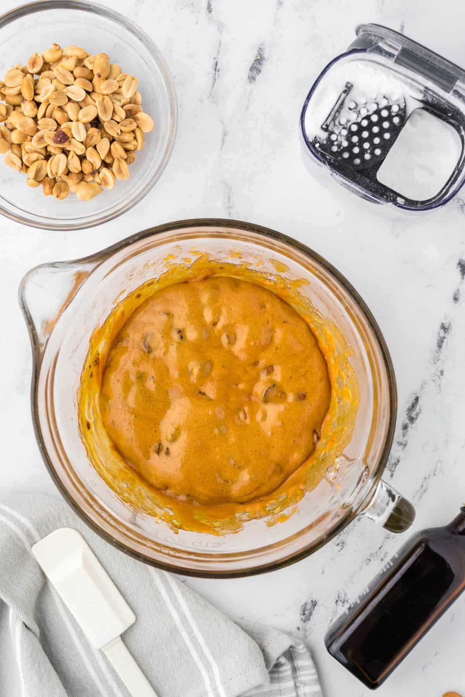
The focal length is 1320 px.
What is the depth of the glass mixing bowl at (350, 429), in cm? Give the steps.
Endpoints: (32, 397), (396, 397)
True size ≈ 21.8 cm
Size in pixels = 396 - 32 = 364 px
Depth = focal length × true size / size in pixels = 1320 × 21.8 / 364 = 79.1 cm
